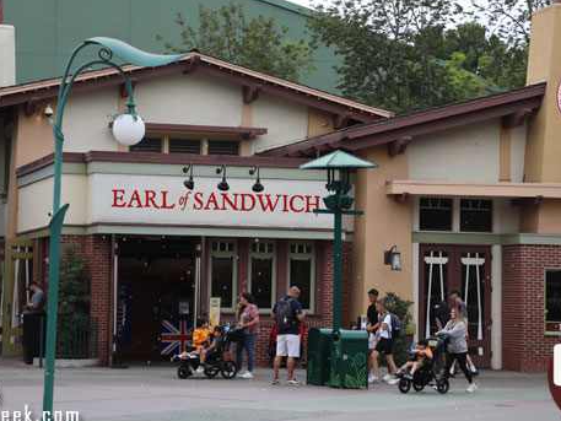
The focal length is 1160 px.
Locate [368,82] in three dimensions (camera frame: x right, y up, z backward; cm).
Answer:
(356, 515, -4651)

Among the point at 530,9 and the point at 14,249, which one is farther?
the point at 530,9

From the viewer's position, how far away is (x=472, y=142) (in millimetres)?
28213

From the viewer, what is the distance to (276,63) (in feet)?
151

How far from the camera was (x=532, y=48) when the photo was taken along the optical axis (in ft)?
94.6

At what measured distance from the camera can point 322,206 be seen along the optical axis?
89.5 ft

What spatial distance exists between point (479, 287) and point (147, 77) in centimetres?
1006

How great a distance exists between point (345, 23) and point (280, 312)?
24.8m

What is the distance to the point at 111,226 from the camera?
26.0 meters

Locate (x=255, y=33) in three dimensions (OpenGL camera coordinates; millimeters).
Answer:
(-948, 6822, -44533)

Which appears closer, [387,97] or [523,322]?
[523,322]

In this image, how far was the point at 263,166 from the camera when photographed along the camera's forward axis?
26.9 m

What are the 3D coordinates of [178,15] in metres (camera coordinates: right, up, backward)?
(-4.06, 7.77, -45.95)

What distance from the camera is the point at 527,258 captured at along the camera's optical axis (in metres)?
27.3

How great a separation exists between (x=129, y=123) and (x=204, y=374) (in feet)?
37.5

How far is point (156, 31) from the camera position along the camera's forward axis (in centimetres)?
4868

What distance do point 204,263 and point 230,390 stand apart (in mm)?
6620

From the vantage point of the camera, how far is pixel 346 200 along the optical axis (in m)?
21.8

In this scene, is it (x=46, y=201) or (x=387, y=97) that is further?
(x=387, y=97)

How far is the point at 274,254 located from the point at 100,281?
4.21 m

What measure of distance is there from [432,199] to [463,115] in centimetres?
215
